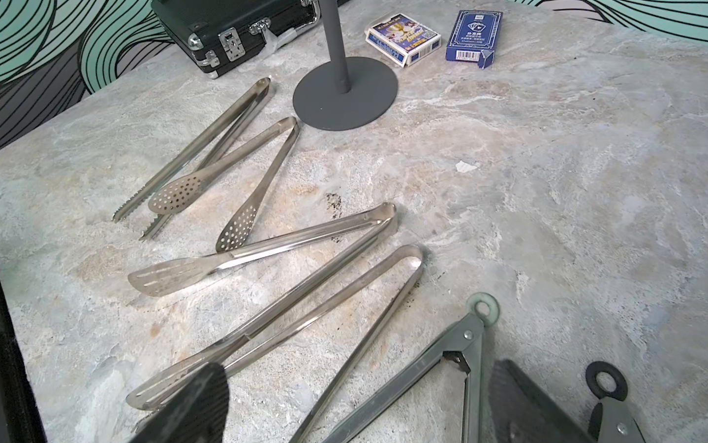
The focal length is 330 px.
For the blue card box at [475, 35] and the point at [5, 332], whose distance to the camera is larger?

The blue card box at [475, 35].

Depth reading at the point at [131, 110] (metres)?

0.503 m.

What is the distance between the camera and the point at [295, 95] (metres)?

0.454 m.

Less than 1 m from the camera: is that where the point at [138, 44] is? Reply YES or NO.

YES.

What's the z-distance of the point at [244, 404] from the camera (metres)?

0.266 m.

Tell me if the point at [196, 41] is nearer to the camera than 1 m. Reply YES or NO.

YES.

i need the depth for the point at [65, 291]
(Unit: metres)

0.347 m.

